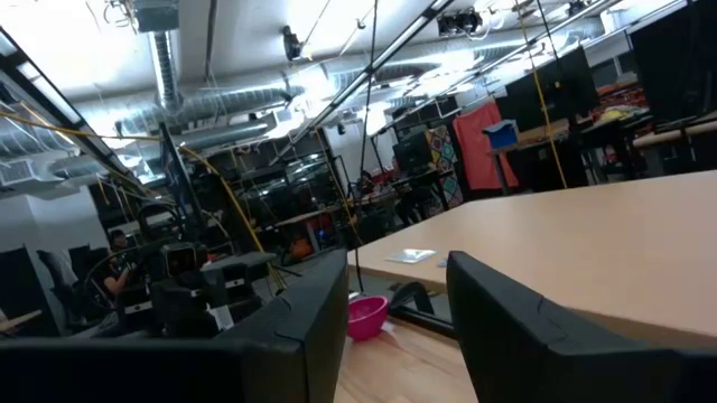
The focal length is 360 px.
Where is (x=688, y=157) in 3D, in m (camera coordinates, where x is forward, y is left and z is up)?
(2.138, -1.934, 0.272)

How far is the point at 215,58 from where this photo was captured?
4151mm

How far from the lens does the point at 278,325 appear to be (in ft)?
0.208

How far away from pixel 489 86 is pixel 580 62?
144.03 inches

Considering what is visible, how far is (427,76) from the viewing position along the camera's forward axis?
19.312ft

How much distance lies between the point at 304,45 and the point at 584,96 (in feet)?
10.614

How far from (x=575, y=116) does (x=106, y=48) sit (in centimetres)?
406.3

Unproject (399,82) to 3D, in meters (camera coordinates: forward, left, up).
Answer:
(5.880, -0.601, 1.953)

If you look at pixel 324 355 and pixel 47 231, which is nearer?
pixel 324 355

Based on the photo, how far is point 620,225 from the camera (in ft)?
2.376

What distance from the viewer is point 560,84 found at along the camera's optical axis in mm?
2494

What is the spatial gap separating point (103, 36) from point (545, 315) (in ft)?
13.806

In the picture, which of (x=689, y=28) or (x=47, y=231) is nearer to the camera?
(x=689, y=28)

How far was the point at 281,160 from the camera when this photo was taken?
5811 mm

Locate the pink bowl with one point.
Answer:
(364,316)

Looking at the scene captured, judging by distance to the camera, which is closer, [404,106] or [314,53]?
[314,53]

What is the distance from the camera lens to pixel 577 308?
0.474 metres

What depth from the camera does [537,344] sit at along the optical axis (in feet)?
0.195
